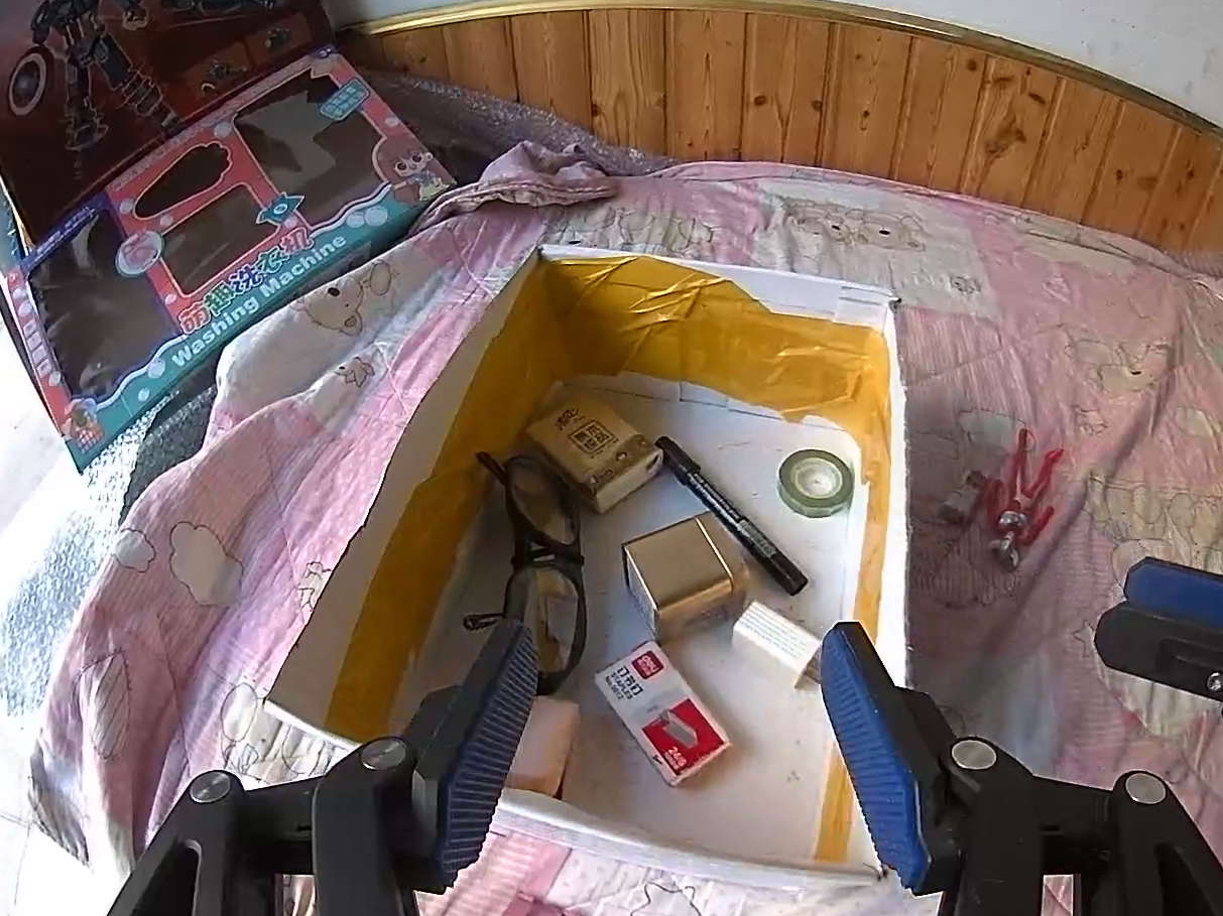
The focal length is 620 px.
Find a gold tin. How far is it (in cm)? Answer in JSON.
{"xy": [684, 578], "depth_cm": 30.4}
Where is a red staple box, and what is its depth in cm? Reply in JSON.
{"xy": [665, 712], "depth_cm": 28.9}
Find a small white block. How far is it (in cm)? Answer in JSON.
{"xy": [776, 642], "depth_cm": 30.0}
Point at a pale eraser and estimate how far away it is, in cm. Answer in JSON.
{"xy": [544, 743], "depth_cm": 26.0}
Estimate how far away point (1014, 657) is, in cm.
31.7
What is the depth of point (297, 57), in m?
0.508
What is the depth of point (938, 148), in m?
0.620
